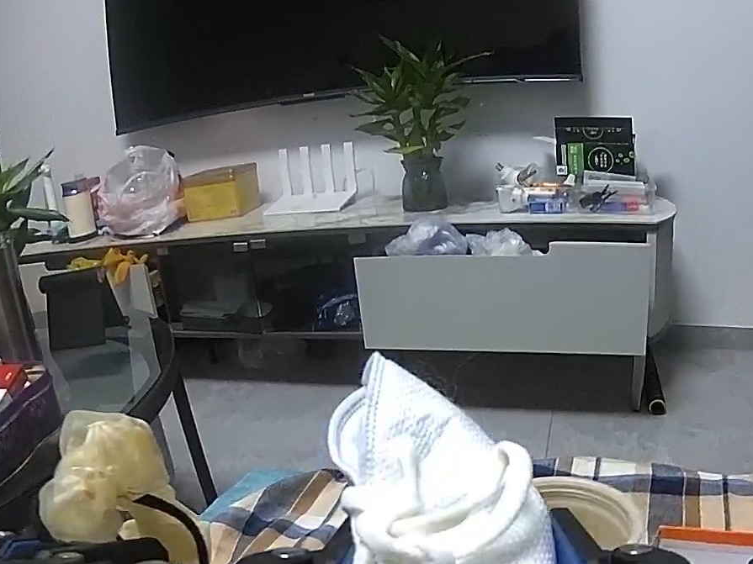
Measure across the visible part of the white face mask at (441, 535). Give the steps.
Real size ≈ 3.6 cm
Edges: (354, 546), (550, 523)
Size in pixels = √((550 - 354)² + (546 - 523)²) = 197 px
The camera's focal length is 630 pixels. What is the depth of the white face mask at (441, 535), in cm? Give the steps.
Depth = focal length · real size / size in pixels = 630 · 3.6 / 197 = 11.5 cm
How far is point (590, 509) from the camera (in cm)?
35.9
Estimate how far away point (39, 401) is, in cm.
52.2
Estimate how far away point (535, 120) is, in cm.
151.7
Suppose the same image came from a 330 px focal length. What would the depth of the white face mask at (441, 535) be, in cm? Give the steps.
Depth = focal length · real size / size in pixels = 330 · 3.6 / 197 = 6.0 cm
